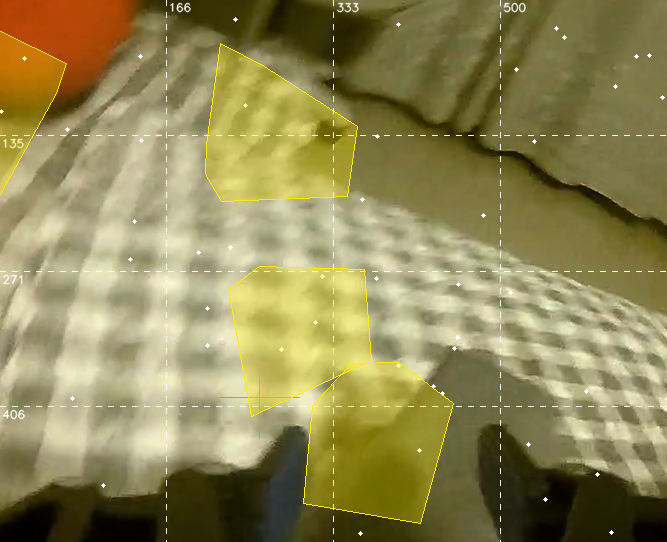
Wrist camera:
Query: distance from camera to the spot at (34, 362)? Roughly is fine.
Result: About 24 centimeters.
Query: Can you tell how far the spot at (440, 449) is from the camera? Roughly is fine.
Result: About 19 centimeters.
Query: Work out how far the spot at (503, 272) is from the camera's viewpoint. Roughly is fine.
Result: About 45 centimeters.
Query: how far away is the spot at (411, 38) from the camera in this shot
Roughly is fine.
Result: About 176 centimeters.
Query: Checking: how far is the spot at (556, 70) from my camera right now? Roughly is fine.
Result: About 176 centimeters.
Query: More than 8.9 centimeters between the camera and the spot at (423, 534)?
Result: Yes.
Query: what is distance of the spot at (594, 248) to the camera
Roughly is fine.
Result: About 164 centimeters.
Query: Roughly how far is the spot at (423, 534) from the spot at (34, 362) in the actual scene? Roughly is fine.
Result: About 17 centimeters.
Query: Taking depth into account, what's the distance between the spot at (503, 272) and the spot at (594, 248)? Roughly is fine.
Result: About 132 centimeters.
